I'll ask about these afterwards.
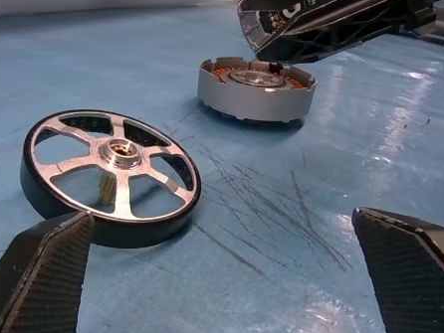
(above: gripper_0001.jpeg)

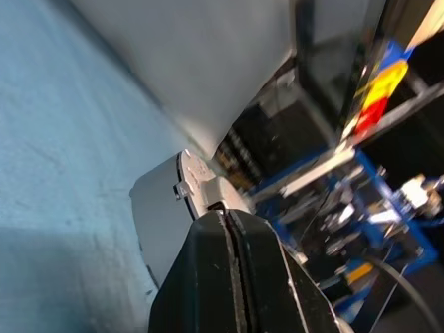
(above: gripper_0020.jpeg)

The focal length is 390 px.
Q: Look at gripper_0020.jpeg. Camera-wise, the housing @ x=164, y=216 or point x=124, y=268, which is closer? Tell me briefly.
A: The housing @ x=164, y=216, by the look of it.
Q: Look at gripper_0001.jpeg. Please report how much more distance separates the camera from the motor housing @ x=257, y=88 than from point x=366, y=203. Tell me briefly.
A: Just about 5.7 cm.
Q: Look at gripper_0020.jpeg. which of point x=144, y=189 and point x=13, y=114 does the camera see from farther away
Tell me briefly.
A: Point x=13, y=114 sits farther back.
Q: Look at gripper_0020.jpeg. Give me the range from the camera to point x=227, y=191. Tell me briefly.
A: Close to 17.7 cm.
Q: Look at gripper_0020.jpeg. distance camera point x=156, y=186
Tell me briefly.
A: Depth: 13.9 cm.
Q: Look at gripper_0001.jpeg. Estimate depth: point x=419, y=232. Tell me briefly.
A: Estimated at 8.1 cm.
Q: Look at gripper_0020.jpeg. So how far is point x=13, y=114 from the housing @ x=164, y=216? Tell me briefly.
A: My estimate is 16.9 cm.
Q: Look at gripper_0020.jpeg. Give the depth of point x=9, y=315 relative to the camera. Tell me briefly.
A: Its depth is about 14.5 cm.
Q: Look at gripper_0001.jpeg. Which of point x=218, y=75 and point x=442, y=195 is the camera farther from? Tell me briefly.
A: Point x=218, y=75 is deeper.
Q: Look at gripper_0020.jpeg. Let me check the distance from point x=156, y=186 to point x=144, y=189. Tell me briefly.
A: Around 0.9 cm.
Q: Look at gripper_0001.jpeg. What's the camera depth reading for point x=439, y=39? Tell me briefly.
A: 81.2 cm, roughly.
